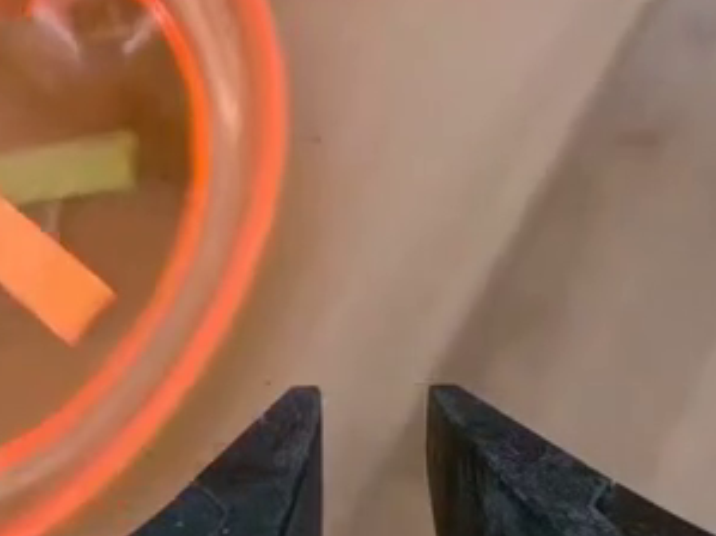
1. So how far away from us is the point at (626, 89) in this picture, in cm? Use a full sentence.
The point at (626, 89) has a depth from the camera of 29.3cm.
2. When you look at this picture and think about how far things are from the camera, which would you say is nearer, the point at (453, 477) or the point at (659, 87)? Use a full sentence.
In the depth comparison of the point at (453, 477) and the point at (659, 87), the closer one is the point at (453, 477).
3. Tell me the distance from the viewpoint to the point at (539, 269). Give it in cm. Use a full sentence.
From the look of it, the point at (539, 269) is 27.8cm from the camera.
4. the depth at the point at (662, 410), in cm? Use a full sentence.
The camera sees the point at (662, 410) at a depth of 25.6cm.
5. Depth reading at the point at (592, 360), in cm? Use a full sentence.
The point at (592, 360) appears at a camera distance of 26.5cm.
6. How far is the point at (686, 147) from where the picture was taken, in cm? Use a full sentence.
The point at (686, 147) has a depth from the camera of 28.2cm.
7. how far between the point at (539, 269) and the point at (659, 87)
Give it in cm. Use a full sentence.
In the real scene, the point at (539, 269) and the point at (659, 87) are separated by 8.2cm, point to point.
